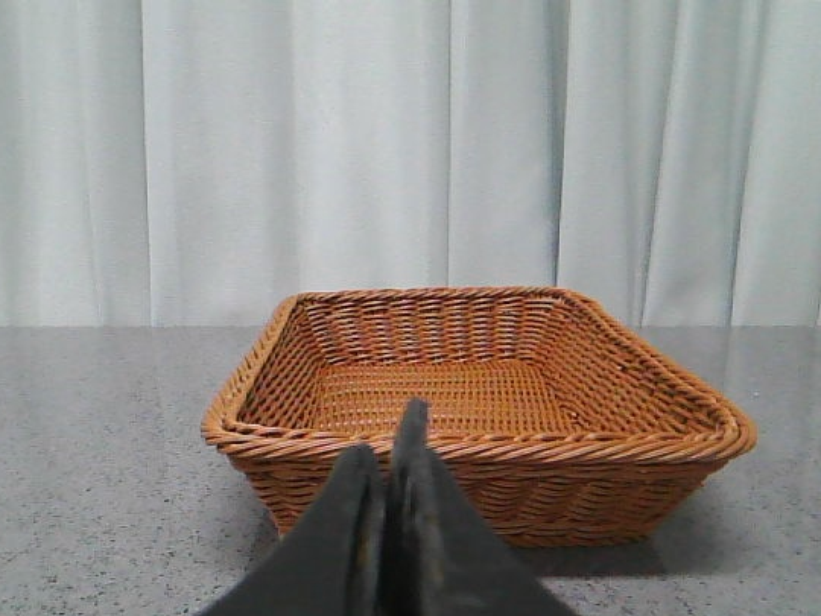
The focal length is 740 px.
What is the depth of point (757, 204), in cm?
78.2
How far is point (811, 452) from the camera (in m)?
0.47
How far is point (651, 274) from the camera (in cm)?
79.8
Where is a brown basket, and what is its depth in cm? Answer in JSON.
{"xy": [517, 457], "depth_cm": 30.1}
